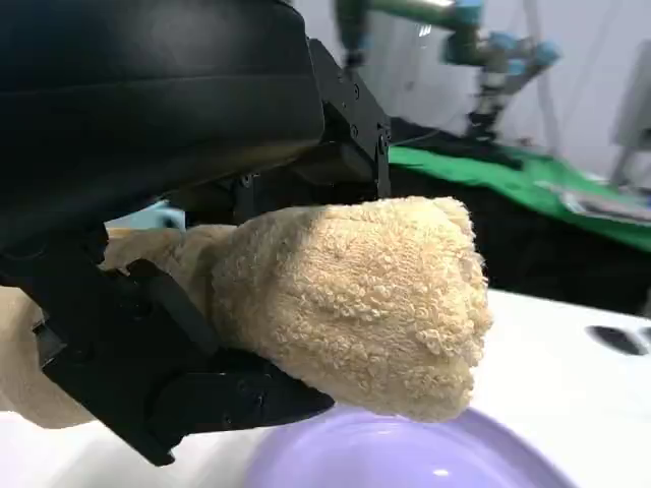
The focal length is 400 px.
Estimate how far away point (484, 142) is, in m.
1.226
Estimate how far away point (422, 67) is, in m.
1.593
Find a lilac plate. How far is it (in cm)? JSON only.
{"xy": [344, 447], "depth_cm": 25.7}
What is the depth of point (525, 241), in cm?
79.2
